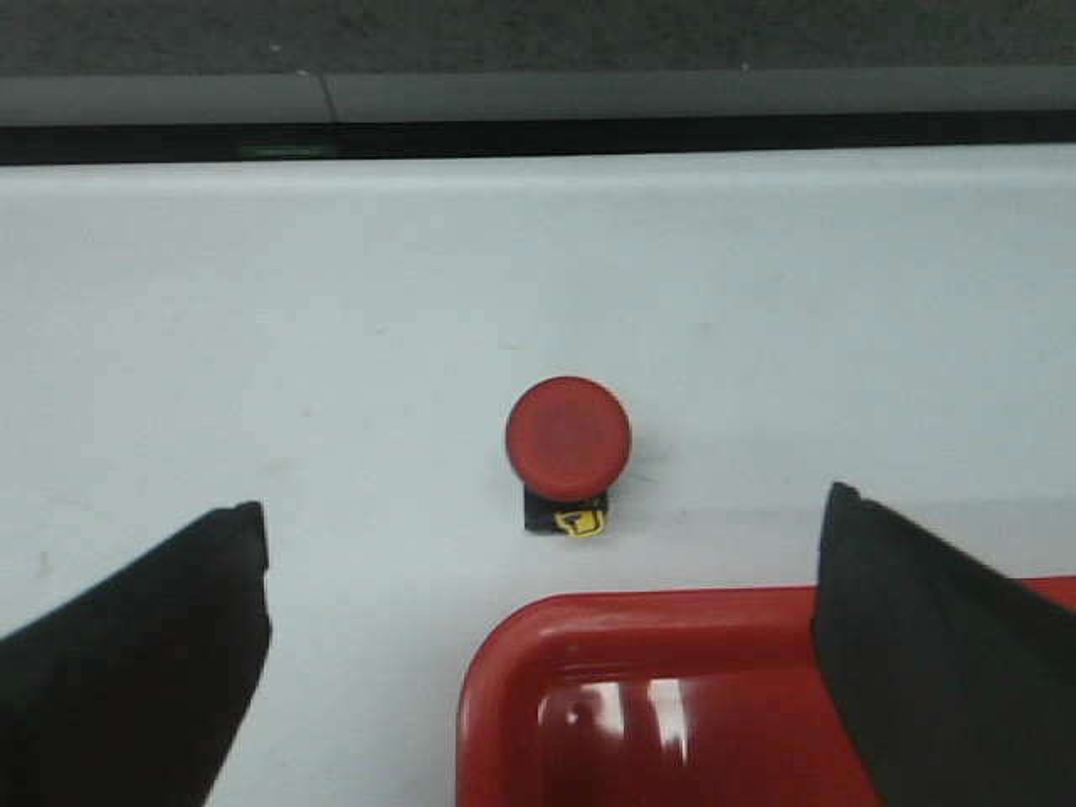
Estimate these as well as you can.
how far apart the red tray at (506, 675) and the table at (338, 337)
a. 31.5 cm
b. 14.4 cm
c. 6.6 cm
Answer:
b.
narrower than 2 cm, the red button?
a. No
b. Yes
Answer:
a.
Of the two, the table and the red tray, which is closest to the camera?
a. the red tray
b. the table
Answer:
a.
